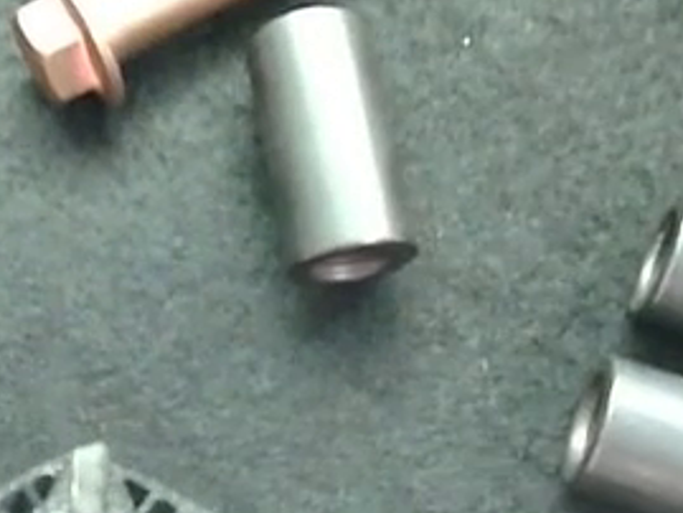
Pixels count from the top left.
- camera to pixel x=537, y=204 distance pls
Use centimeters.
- 17.4cm
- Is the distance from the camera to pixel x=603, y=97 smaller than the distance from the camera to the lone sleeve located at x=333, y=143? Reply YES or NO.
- NO
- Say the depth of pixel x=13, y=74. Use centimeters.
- 16.8cm
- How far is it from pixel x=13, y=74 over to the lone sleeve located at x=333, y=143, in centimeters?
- 5.1cm
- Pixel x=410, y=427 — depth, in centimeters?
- 16.4cm
